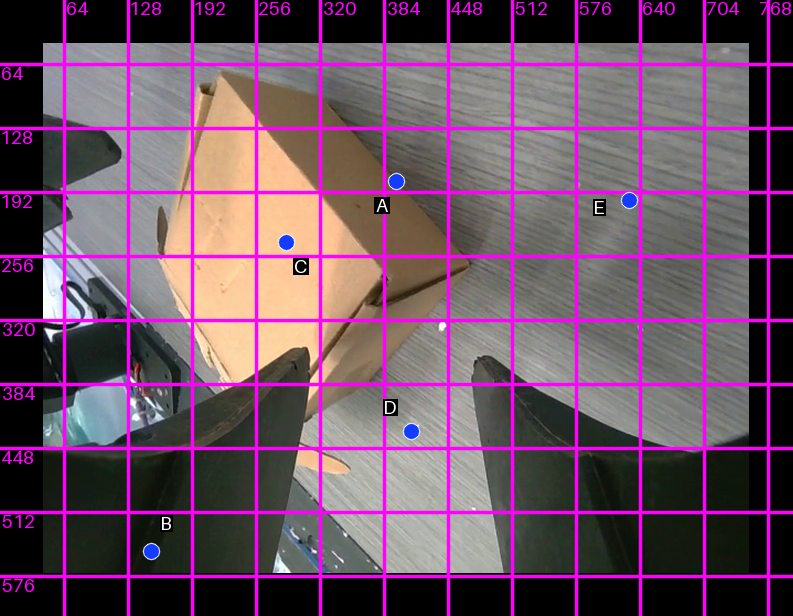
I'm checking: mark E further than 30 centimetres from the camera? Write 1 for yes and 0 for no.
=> 0
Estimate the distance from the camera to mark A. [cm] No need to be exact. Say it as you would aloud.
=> Nineteen centimetres.
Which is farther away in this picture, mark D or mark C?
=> Mark D.
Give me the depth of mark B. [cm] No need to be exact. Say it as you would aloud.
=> Six centimetres.
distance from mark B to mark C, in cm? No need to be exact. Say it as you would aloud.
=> Twelve centimetres.
